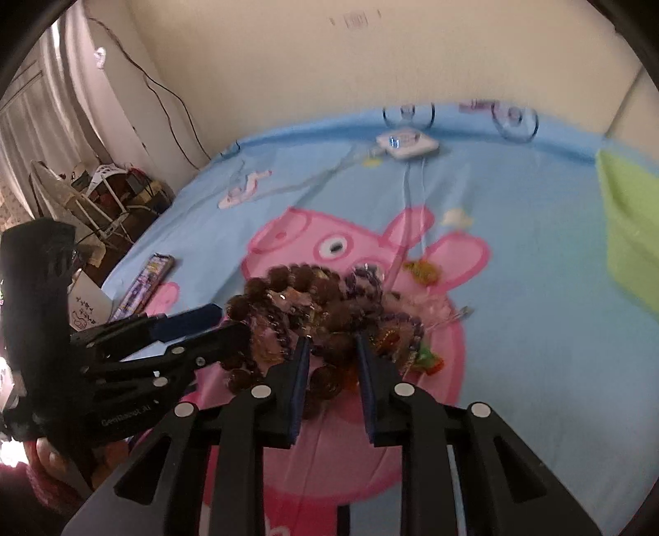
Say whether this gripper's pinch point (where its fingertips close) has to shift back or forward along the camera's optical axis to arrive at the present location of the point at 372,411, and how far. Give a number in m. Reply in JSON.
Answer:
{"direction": "back", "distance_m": 0.055}

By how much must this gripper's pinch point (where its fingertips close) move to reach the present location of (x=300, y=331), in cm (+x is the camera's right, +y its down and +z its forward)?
(-2.0, -0.7, 1.6)

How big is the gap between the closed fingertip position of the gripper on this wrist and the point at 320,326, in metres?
0.016

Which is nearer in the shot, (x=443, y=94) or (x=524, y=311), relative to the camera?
(x=524, y=311)

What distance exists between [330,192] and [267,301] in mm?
159

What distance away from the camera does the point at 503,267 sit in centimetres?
14.3

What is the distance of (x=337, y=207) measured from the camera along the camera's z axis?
0.806 feet

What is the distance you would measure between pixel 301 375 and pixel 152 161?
0.740m

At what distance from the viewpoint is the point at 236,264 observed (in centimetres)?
24.0

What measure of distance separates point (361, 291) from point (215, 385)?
122mm

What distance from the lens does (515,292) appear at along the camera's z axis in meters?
0.129

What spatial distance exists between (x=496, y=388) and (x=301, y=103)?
51.3 cm

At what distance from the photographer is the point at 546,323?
0.108 m

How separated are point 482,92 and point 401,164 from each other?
193 mm

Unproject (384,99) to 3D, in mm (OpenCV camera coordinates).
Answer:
(86, -295, 326)

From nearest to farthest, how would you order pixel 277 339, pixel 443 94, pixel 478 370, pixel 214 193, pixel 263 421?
pixel 263 421 < pixel 478 370 < pixel 277 339 < pixel 443 94 < pixel 214 193

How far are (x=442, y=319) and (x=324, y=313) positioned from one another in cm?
7.0

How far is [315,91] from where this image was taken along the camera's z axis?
0.363 m

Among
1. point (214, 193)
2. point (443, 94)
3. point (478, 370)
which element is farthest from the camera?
point (214, 193)

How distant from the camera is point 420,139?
0.274m

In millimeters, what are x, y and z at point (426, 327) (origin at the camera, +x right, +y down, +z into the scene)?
(55, 27, 138)

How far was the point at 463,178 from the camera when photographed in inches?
8.49

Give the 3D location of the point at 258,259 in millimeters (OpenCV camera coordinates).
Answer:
(-68, -20, 231)

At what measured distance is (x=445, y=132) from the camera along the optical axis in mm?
282

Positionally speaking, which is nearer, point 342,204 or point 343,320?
point 343,320

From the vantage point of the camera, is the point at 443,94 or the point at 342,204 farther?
the point at 443,94

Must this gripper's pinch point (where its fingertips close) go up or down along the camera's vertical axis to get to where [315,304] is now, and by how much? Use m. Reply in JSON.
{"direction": "up", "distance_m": 0.023}
